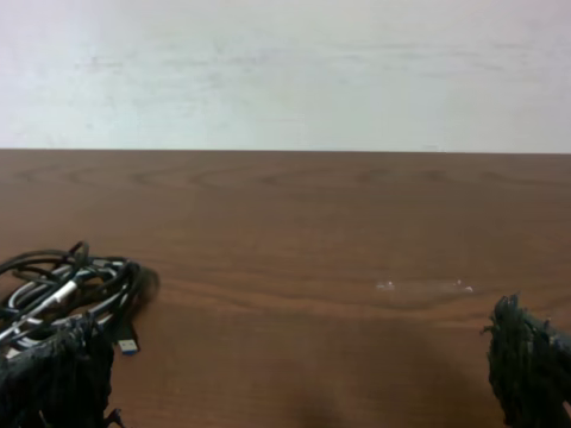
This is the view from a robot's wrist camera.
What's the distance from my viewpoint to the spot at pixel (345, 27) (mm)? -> 521 millimetres
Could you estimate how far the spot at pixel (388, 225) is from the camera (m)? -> 0.433 metres
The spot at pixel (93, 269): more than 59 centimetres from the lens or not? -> no
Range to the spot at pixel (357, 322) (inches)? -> 12.5 inches
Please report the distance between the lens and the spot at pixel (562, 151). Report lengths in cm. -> 56.3 centimetres
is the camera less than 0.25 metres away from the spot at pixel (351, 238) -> no
